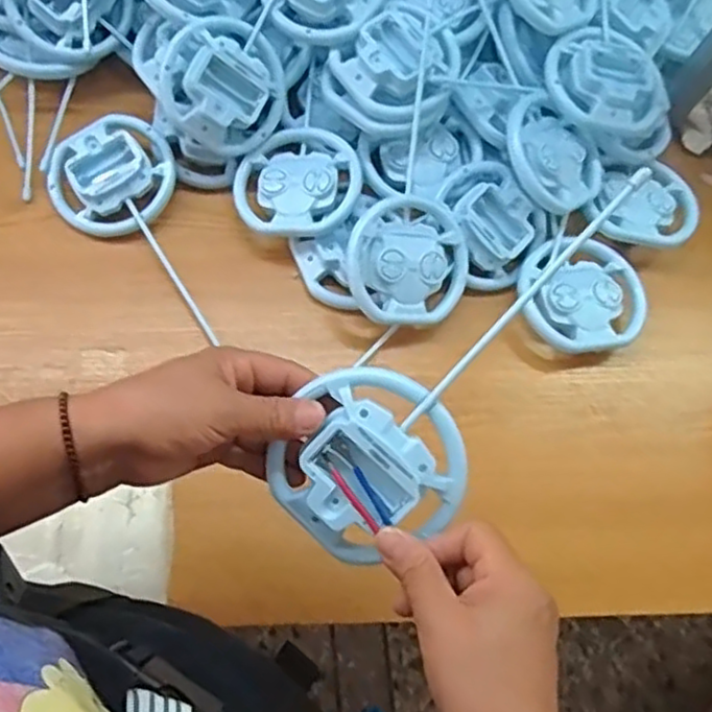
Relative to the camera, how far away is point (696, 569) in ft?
1.75

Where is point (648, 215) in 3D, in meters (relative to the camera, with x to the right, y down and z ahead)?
(0.242, -0.117, 0.630)

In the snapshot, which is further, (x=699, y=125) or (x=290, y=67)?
(x=699, y=125)

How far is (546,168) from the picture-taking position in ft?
1.93

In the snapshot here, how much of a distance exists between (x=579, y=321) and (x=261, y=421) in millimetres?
318

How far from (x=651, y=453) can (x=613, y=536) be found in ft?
0.25

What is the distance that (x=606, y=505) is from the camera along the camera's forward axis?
0.56 meters

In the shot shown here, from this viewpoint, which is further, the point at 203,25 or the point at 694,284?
the point at 694,284

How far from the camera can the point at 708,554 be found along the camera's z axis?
537mm

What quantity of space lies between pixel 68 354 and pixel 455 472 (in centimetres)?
32.9

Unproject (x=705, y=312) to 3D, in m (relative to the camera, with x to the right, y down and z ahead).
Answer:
(0.291, -0.037, 0.641)

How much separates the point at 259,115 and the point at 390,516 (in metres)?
0.36

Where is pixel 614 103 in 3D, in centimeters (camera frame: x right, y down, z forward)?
(20.4, -20.1, 59.9)

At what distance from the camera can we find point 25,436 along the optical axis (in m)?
0.33

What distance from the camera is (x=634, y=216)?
0.63 metres

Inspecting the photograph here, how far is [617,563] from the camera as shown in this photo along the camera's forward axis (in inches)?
21.13

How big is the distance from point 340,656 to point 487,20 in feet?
3.12

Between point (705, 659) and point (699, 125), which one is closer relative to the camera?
point (699, 125)

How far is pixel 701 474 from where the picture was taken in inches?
22.64

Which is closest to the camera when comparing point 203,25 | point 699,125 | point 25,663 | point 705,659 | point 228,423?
point 25,663

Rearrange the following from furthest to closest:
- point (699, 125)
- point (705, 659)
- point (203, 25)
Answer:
point (705, 659) → point (699, 125) → point (203, 25)

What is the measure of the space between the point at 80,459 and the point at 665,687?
3.658 feet

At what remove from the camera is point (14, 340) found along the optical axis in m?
0.55
